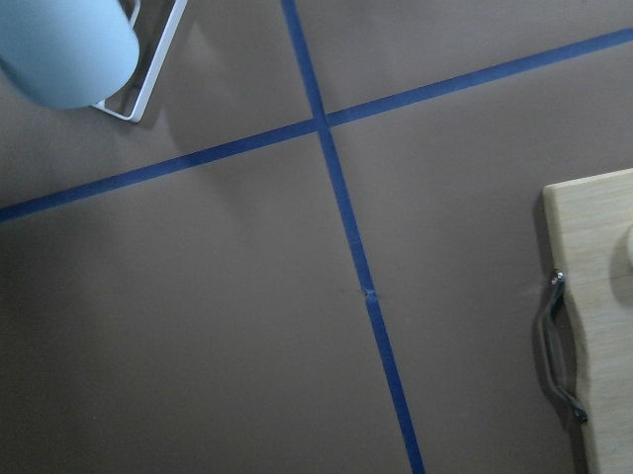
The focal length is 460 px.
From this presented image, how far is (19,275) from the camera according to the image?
1.181ft

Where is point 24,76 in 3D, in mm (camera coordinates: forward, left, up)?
(221, 141, 79)

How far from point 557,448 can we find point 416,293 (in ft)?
0.537

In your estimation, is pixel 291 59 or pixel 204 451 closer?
pixel 291 59

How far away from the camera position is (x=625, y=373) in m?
0.333

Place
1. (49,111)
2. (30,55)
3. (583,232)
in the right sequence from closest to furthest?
(30,55) < (583,232) < (49,111)

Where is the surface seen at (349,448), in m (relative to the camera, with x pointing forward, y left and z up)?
(0.362, -0.026, -0.165)

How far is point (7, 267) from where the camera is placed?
360mm

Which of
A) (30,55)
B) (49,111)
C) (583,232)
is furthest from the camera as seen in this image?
(49,111)

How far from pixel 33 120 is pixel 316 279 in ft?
0.815

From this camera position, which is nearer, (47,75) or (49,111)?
(47,75)

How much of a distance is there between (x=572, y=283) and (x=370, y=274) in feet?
0.473

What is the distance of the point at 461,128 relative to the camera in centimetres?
33.9

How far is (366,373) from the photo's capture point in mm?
356

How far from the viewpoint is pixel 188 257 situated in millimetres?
354

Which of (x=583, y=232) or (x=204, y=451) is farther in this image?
(x=204, y=451)

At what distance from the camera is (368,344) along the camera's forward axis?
35.5 centimetres

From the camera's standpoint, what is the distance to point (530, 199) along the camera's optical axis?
0.341 meters

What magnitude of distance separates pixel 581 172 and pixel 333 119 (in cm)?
18.6

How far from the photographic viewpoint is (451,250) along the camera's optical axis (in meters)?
0.346

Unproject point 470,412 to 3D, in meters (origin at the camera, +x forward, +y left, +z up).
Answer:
(0.356, -0.118, -0.134)

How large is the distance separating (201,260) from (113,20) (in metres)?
0.176
